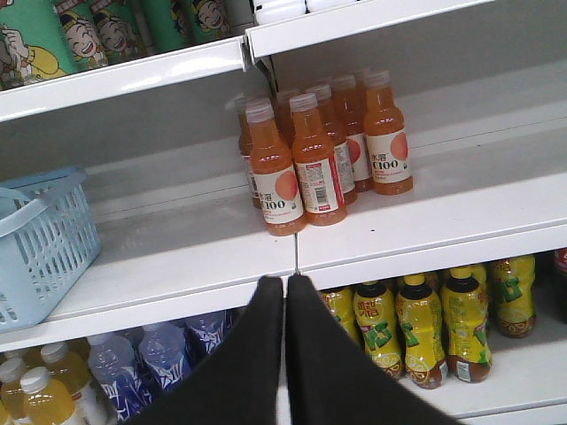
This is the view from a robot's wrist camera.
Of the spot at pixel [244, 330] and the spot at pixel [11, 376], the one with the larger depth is the spot at pixel [11, 376].
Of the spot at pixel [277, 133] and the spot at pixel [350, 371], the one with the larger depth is the spot at pixel [277, 133].
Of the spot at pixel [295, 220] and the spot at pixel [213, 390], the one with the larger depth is the spot at pixel [295, 220].
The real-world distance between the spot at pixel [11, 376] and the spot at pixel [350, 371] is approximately 0.82 metres.
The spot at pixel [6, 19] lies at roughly 0.49 metres from the camera.
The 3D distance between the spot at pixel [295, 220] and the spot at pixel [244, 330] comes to 0.58 metres.
